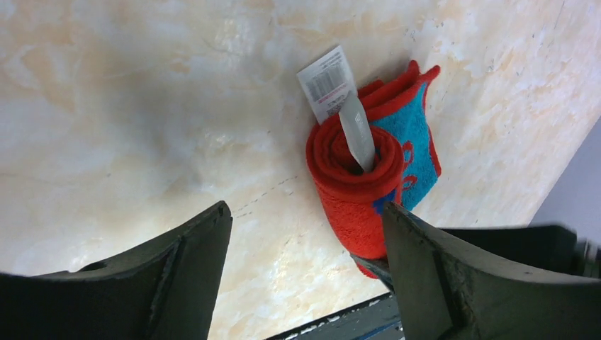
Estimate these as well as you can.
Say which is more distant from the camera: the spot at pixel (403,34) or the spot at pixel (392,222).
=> the spot at pixel (403,34)
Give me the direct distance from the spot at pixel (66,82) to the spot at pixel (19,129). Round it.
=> ~2 cm
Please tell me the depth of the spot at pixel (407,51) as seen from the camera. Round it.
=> ~20 cm
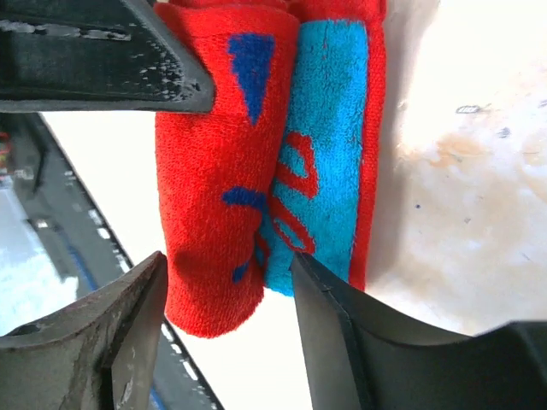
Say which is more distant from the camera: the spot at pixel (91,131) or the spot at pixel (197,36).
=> the spot at pixel (91,131)
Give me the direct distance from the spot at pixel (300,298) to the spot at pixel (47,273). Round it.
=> ~34 cm
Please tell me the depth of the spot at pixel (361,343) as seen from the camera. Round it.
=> ~7 cm
